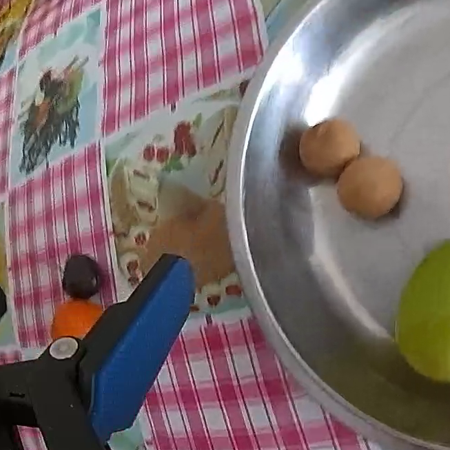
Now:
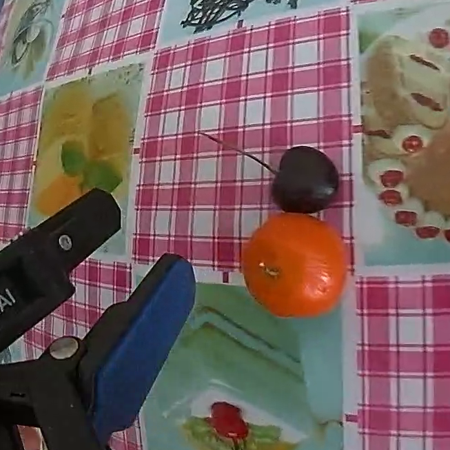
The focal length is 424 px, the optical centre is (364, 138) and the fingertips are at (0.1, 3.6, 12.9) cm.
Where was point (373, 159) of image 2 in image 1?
[121, 254]
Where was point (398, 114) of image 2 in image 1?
[131, 218]
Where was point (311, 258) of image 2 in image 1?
[78, 328]
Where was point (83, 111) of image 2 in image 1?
out of view
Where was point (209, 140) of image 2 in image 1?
[41, 254]
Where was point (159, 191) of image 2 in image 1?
[24, 297]
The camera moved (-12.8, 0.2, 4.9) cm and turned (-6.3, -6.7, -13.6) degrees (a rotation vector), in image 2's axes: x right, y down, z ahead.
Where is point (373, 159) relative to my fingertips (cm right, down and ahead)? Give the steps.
Same point in image 1: (121, 254)
Lens distortion: too large to triangulate
Depth by eye ~ 18.0 cm
Right of the camera = (x - centre x) * depth / focal length = (373 - 364) * 18.0 / 424 = 0.4 cm
Down from the camera = (y - centre y) * depth / focal length = (159 - 138) * 18.0 / 424 = 0.9 cm
Offset = (right, down, depth) - fingertips = (0.4, 0.9, 18.0) - (0.1, 3.6, 12.9) = (0.3, -2.7, 5.1) cm
Between the fingers? no
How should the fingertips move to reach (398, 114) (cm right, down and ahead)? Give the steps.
Same point in image 1: (131, 218)
Lens distortion: too large to triangulate
Depth by eye ~ 18.2 cm
Right of the camera = (x - centre x) * depth / focal length = (398 - 364) * 18.2 / 424 = 1.5 cm
Down from the camera = (y - centre y) * depth / focal length = (114 - 138) * 18.2 / 424 = -1.0 cm
Offset = (right, down, depth) - fingertips = (1.5, -1.0, 18.2) - (0.1, 3.6, 12.9) = (1.4, -4.6, 5.3) cm
Between the fingers? no
